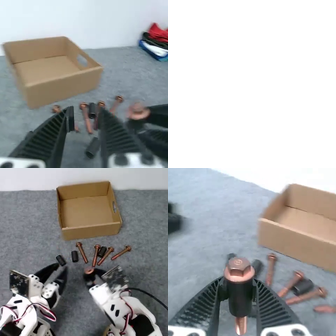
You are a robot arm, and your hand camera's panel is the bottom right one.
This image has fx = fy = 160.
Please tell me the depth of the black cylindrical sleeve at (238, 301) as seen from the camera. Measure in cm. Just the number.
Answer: 11.8
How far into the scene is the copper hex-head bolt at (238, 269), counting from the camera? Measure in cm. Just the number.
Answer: 10.4
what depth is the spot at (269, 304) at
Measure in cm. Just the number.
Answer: 9.5
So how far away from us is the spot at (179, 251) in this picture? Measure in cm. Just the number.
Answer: 31.8
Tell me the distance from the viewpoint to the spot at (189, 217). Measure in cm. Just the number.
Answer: 38.9
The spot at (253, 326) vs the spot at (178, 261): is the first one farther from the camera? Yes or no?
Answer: no
